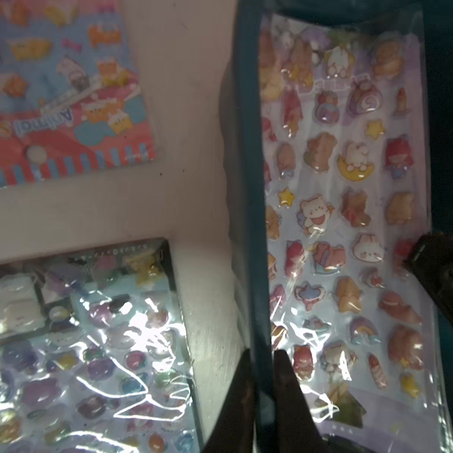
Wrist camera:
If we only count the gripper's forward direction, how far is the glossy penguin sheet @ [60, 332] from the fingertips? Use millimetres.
23 mm from the fingertips.
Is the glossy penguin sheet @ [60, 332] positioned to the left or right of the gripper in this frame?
The glossy penguin sheet @ [60, 332]? left.
